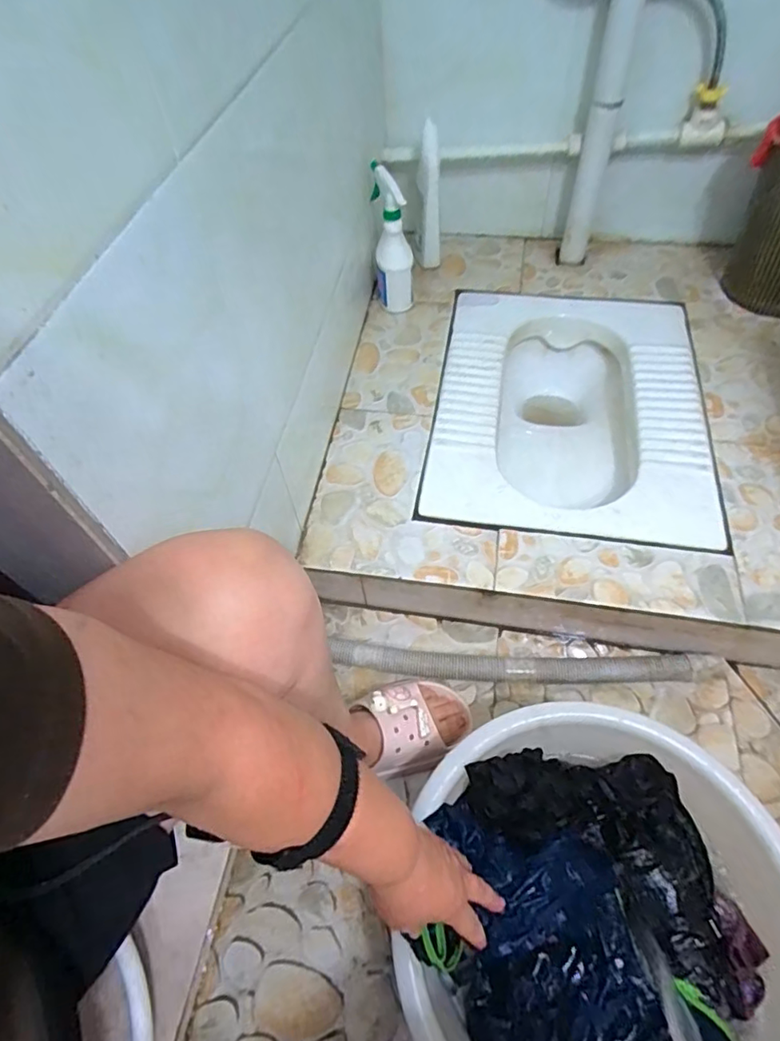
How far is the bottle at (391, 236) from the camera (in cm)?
96.2
